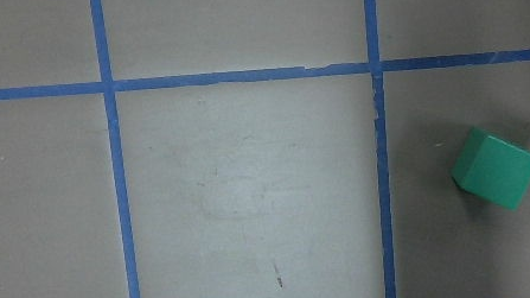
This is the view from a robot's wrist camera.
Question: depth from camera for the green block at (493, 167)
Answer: 0.446 m

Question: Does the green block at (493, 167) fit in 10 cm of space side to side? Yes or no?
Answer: yes

